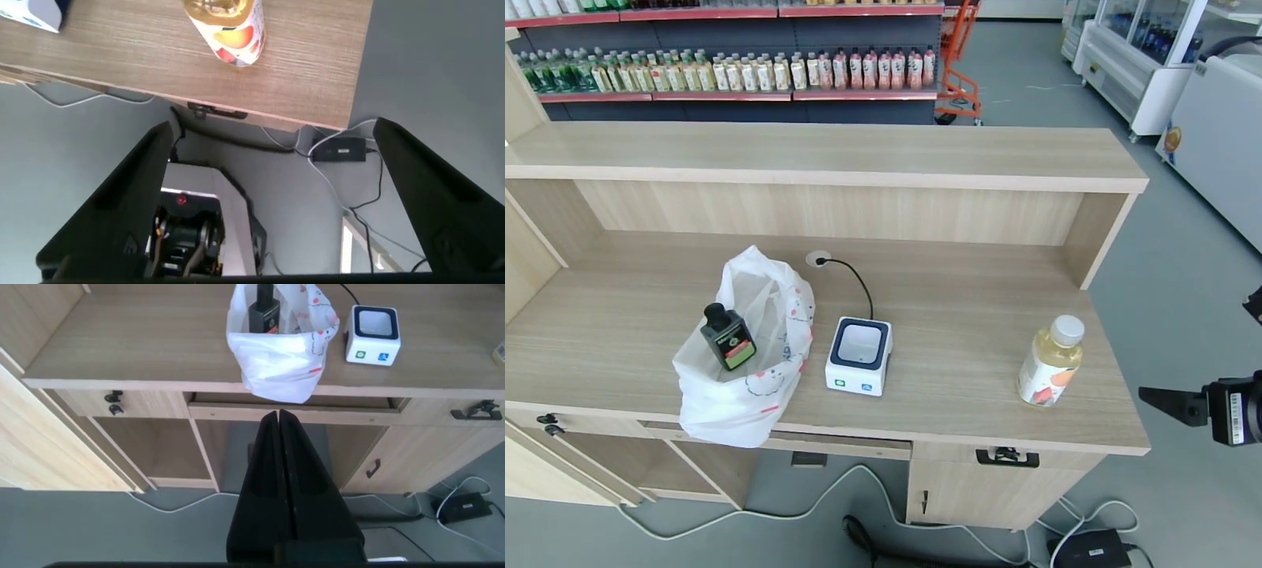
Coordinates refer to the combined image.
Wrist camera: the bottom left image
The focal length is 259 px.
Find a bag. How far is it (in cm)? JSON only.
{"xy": [280, 355], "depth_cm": 44.6}
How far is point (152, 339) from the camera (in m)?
0.596
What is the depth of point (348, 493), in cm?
110.7
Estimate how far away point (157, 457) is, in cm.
109.5
